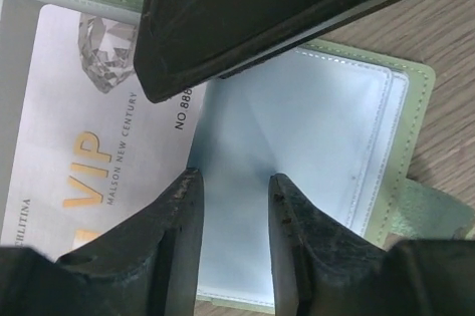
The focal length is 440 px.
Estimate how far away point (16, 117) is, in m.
0.15
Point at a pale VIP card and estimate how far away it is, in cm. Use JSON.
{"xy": [103, 142], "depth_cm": 14.5}
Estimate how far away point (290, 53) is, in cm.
14.8
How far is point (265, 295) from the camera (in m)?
0.17
